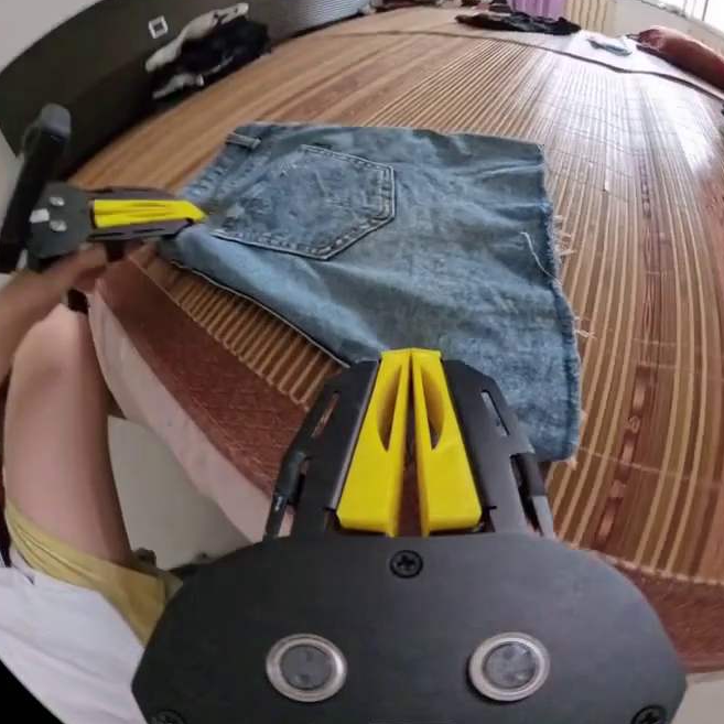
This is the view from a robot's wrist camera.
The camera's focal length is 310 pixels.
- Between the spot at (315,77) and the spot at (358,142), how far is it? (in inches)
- 21.8 inches
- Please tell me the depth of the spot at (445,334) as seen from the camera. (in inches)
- 10.0 inches
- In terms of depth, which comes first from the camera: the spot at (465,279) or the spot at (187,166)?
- the spot at (465,279)
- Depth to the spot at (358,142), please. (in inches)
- 15.6 inches
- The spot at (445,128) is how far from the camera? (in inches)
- 16.3 inches
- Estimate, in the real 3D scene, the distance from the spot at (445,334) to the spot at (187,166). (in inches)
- 25.9 inches
